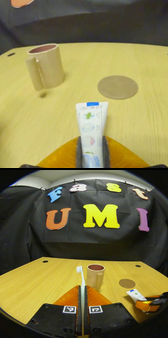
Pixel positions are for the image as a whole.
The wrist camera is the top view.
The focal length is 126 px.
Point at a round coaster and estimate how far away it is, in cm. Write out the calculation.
Position in the image: (117, 86)
Endpoints: (97, 87), (138, 87)
Span in the image = 138 - 97 = 41 px
Physical span ≈ 9.4 cm
Distance from the camera = focal length · physical span / span in the image = 126 · 9.4 / 41 = 28.9 cm
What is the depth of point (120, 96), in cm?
25.4
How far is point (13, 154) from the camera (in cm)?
14.1
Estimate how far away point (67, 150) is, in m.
0.106
